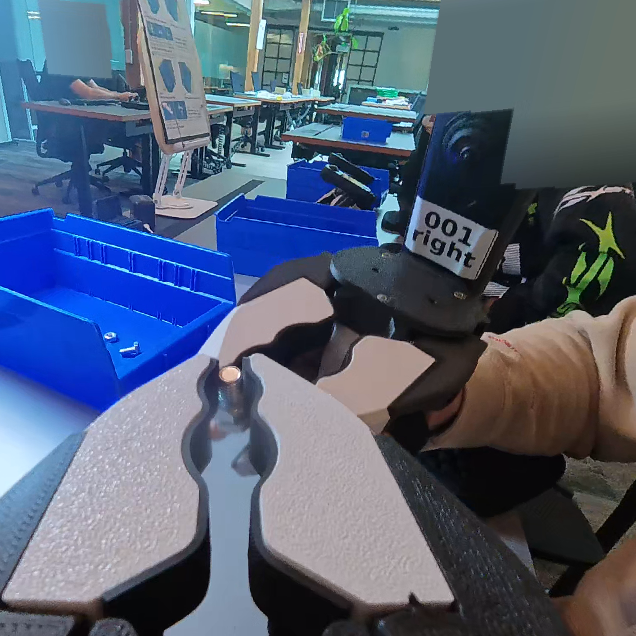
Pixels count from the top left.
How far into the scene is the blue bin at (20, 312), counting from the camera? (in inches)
13.8in.
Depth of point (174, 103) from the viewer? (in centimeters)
108.3cm.
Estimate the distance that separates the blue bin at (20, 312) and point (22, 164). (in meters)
5.537m.
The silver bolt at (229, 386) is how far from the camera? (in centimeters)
12.9cm.
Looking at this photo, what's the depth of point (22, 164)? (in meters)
4.696m.
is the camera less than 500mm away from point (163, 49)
No.
